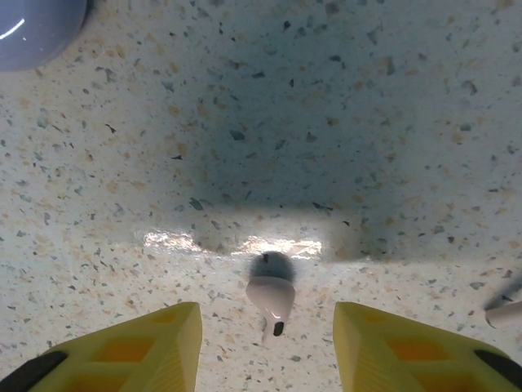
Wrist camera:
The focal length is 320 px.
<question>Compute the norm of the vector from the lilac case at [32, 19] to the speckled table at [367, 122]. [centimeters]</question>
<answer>That's roughly 8.4 cm.</answer>
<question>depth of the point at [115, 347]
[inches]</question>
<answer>Around 2.8 in.</answer>
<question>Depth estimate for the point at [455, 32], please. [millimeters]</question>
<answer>I'd say 79 mm.</answer>
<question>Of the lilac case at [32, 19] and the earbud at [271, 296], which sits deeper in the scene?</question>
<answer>The earbud is deeper.</answer>
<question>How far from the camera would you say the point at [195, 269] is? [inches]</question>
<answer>It's 4.4 in away.</answer>
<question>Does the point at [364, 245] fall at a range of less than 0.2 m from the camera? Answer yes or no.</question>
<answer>yes</answer>
